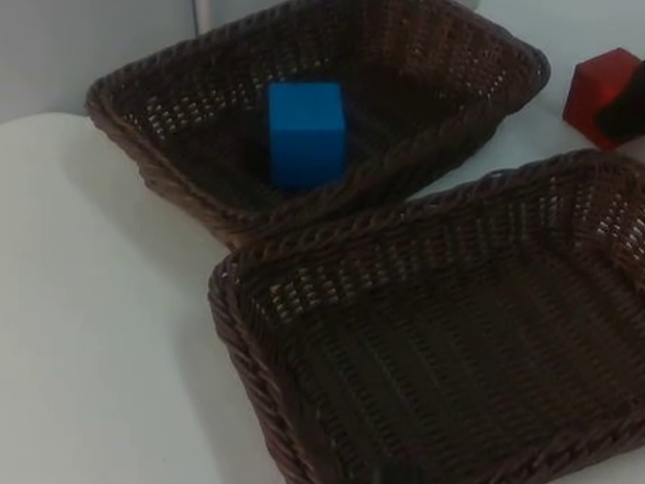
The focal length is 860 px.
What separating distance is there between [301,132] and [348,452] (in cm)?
21.3

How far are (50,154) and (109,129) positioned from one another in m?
0.110

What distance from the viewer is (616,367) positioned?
50.4 centimetres

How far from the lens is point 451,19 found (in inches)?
26.62

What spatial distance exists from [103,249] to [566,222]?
1.006 feet

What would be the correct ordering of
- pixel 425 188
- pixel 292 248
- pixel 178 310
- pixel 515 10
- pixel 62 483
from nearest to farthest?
1. pixel 62 483
2. pixel 292 248
3. pixel 178 310
4. pixel 425 188
5. pixel 515 10

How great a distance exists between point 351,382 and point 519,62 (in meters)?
0.284

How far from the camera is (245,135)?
0.646m

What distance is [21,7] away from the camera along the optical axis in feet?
2.048

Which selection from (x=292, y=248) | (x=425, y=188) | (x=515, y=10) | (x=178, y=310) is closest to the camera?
(x=292, y=248)

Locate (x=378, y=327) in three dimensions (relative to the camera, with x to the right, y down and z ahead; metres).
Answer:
(0.034, 0.052, 0.522)

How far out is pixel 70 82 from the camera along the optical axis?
0.679 metres

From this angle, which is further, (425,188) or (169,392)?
(425,188)

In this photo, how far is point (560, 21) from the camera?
2.619 ft

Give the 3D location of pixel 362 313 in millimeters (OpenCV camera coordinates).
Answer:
(25, 44, 529)

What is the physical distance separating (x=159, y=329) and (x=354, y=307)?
12.1cm

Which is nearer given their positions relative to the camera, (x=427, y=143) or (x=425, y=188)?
(x=427, y=143)

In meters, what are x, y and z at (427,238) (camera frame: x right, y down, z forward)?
(0.065, -0.002, 0.532)

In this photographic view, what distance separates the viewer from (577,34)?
30.86 inches

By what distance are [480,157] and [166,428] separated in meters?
0.318

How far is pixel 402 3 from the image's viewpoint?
701 mm

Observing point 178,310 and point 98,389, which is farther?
point 178,310

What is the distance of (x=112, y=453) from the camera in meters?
0.473
